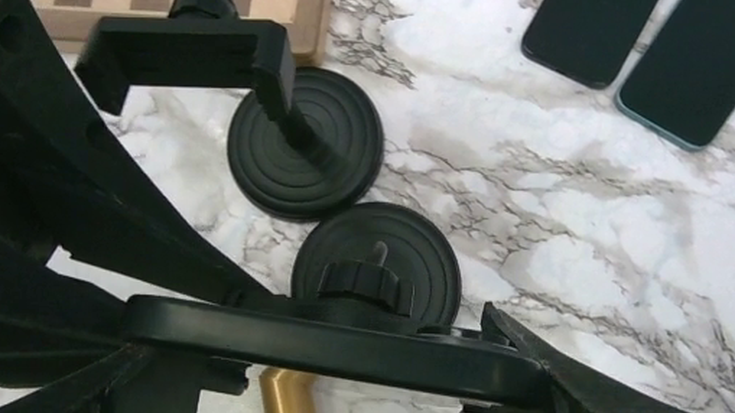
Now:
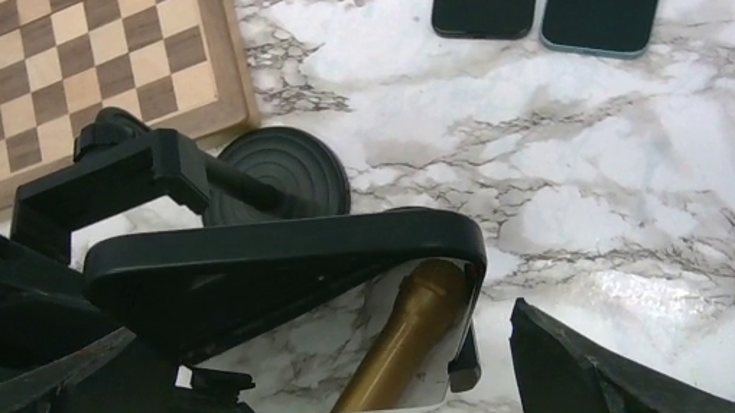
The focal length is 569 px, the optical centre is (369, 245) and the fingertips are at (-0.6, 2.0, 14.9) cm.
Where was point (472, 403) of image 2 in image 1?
[418, 407]
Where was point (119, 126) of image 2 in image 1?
[225, 1]
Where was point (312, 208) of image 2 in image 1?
[342, 165]
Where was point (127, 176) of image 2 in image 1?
[215, 54]
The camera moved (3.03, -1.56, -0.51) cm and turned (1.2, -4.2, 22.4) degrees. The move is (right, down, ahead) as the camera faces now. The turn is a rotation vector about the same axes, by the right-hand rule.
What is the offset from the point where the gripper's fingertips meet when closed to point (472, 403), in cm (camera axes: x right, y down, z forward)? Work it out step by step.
Match in image 1: (418, 407)
Lens distortion: small
With the camera's turn undone = (418, 407) rotated by (-1.2, 4.2, -22.4) degrees = (521, 382)
Shift in x = 521 - 472 = 49 px
Pixels from centre = 521 - 369 = 152 px
Depth = (focal length * move right - pixels from centre * move ahead) / shift = (569 * 3.03 - 152 * (-0.51)) / 49 = (1724.07 - (-77.52)) / 49 = 1801.59 / 49 = 36.8 cm
Right of the camera = (x - centre x) * depth / focal length = (472 - 369) * 36.8 / 569 = 6.7 cm
Down from the camera = (y - centre y) * depth / focal length = (403 - 245) * 36.8 / 569 = 10.2 cm
Offset = (right, down, depth) - fingertips = (6.7, 10.2, 36.8) - (-0.6, 2.0, 14.9) = (7.3, 8.2, 21.9) cm
Would the fingertips close on that exact spot? no
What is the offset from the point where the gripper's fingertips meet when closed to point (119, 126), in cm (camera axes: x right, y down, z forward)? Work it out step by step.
Match in image 1: (225, 1)
Lens distortion: small
With the camera's turn undone = (225, 1) rotated by (-1.2, 4.2, -22.4) degrees = (192, 83)
Shift in x = 192 - 119 = 73 px
Pixels from centre = 192 - 369 = -177 px
Depth = (focal length * move right - pixels from centre * move ahead) / shift = (569 * 3.03 - (-177) * (-0.51)) / 73 = (1724.07 - 90.27) / 73 = 1633.8 / 73 = 22.4 cm
Right of the camera = (x - centre x) * depth / focal length = (119 - 369) * 22.4 / 569 = -9.8 cm
Down from the camera = (y - centre y) * depth / focal length = (126 - 245) * 22.4 / 569 = -4.7 cm
Offset = (right, down, depth) - fingertips = (-9.8, -4.7, 22.4) - (-0.6, 2.0, 14.9) = (-9.2, -6.7, 7.5) cm
Would the fingertips close on that exact spot? no
